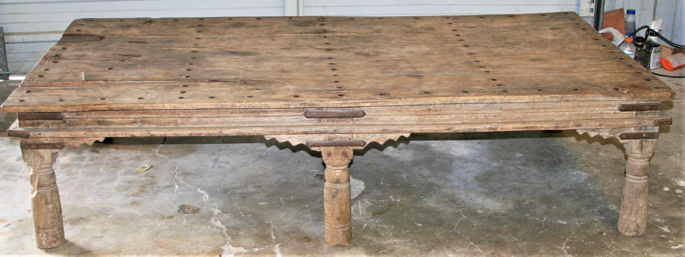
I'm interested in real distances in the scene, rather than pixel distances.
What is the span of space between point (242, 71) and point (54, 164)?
1.75m

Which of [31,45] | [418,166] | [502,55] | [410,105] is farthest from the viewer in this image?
[31,45]

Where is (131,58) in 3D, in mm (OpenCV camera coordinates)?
(-1193, -398, 3352)

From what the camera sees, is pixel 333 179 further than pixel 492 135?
No

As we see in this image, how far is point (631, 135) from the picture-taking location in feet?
9.57

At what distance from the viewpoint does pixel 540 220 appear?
3303 mm

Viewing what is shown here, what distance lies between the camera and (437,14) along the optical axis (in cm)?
627

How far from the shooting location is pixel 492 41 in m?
3.62

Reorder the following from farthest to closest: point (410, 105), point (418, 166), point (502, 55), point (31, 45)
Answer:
point (31, 45), point (418, 166), point (502, 55), point (410, 105)

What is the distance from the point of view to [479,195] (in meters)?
3.61

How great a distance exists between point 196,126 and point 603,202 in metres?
2.39

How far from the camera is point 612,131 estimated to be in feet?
9.56

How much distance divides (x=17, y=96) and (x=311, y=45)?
159cm

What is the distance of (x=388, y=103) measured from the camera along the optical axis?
8.96 ft

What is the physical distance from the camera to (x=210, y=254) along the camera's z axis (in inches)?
118

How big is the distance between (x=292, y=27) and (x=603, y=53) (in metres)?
1.89

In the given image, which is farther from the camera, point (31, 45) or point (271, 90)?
point (31, 45)

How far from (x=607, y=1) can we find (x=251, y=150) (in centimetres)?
419

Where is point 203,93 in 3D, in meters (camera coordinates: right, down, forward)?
(-0.66, -0.16, 2.83)

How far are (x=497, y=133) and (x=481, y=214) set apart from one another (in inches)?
54.7

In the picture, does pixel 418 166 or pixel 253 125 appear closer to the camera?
pixel 253 125

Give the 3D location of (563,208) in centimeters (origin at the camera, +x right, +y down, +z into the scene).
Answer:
(129, 46, 344)

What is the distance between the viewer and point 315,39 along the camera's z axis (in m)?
3.68
